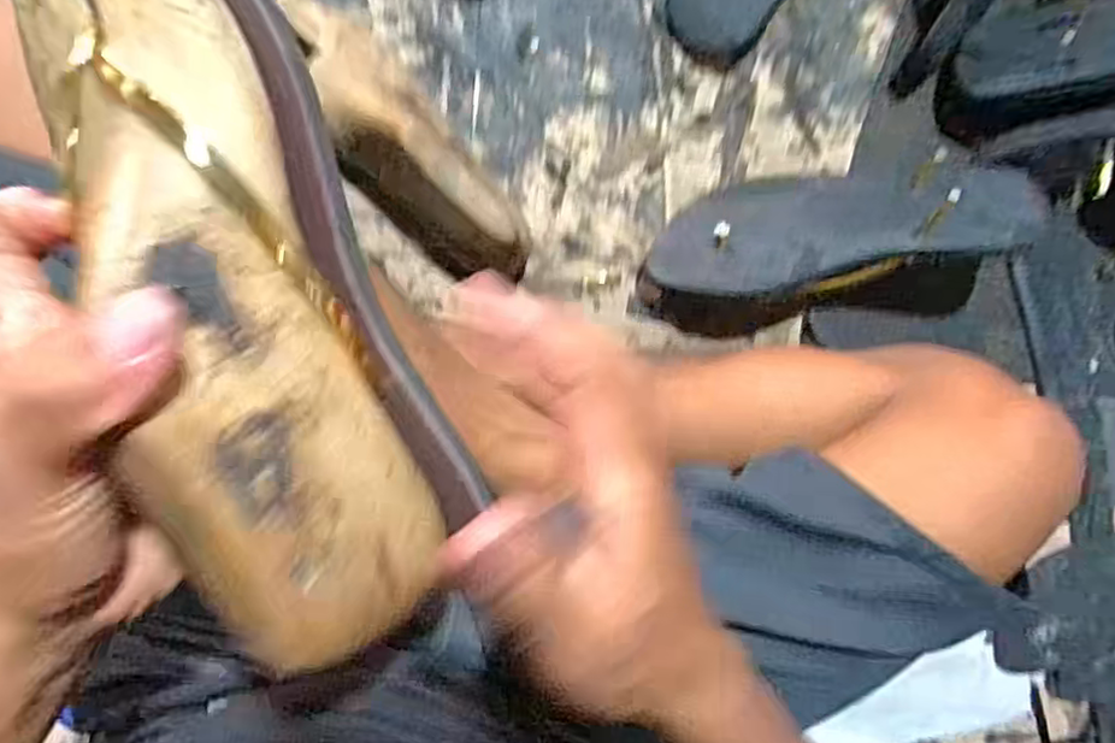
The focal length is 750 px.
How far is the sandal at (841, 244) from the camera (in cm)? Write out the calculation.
Endpoints: (640, 303), (1032, 179)
True size ≈ 29.3 cm
Size in pixels = √((1032 - 640)² + (303 - 179)²) = 411 px
Depth = focal length · true size / size in pixels = 750 · 29.3 / 411 = 53.5 cm
